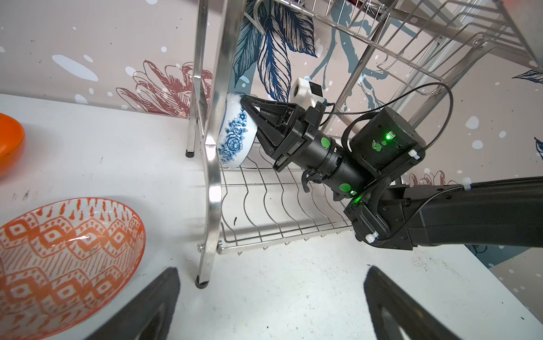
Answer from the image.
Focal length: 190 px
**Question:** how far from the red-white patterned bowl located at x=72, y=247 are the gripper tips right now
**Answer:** About 24.5cm from the red-white patterned bowl.

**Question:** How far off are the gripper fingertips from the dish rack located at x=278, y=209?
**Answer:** approx 27.8cm

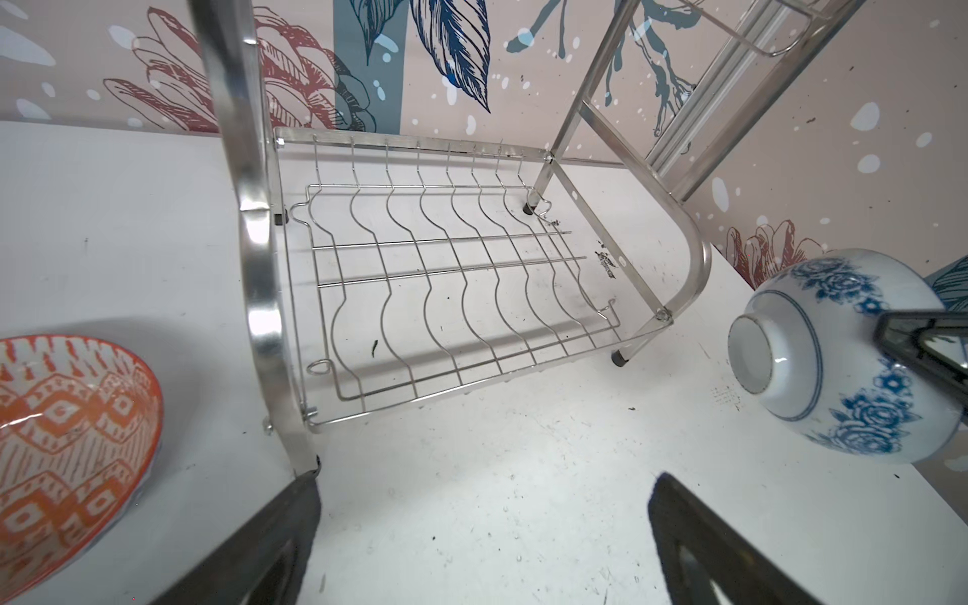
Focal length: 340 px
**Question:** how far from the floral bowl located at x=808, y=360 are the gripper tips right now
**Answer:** About 20.1cm from the floral bowl located at x=808, y=360.

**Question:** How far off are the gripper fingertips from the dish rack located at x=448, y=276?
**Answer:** approx 28.5cm

